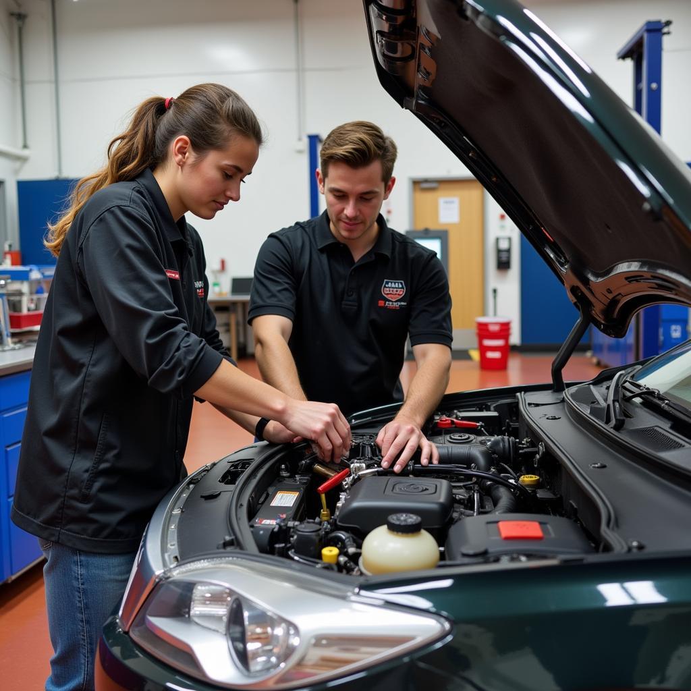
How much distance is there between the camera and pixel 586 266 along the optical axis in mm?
1374

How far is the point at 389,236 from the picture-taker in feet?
6.87

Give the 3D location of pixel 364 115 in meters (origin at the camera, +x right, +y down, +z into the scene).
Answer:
(0.24, -2.92, 8.12)

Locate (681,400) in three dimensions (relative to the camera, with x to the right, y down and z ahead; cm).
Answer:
(74, 12, 141)

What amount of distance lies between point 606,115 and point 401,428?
2.68 ft

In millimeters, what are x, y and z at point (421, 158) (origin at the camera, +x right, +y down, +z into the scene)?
(966, -2383, 8141)

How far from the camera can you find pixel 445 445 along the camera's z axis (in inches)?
59.3

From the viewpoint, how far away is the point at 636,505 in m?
1.00

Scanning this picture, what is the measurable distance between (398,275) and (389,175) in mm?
320

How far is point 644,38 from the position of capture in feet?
13.1

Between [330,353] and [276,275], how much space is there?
0.30m

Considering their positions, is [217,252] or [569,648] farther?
[217,252]

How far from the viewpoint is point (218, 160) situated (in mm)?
1311

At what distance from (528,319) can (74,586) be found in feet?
24.7

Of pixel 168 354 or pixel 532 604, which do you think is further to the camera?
pixel 168 354

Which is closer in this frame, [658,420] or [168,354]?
[168,354]

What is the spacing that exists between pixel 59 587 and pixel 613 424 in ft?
3.94

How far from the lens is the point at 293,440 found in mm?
1552

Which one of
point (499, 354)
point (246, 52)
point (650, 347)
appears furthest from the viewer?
point (246, 52)

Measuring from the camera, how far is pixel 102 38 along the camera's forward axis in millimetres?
8305

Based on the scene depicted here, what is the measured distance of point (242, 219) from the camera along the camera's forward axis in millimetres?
8336

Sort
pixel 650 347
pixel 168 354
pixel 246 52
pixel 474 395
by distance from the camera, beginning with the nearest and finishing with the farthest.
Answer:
pixel 168 354 → pixel 474 395 → pixel 650 347 → pixel 246 52

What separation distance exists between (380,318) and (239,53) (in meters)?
7.29
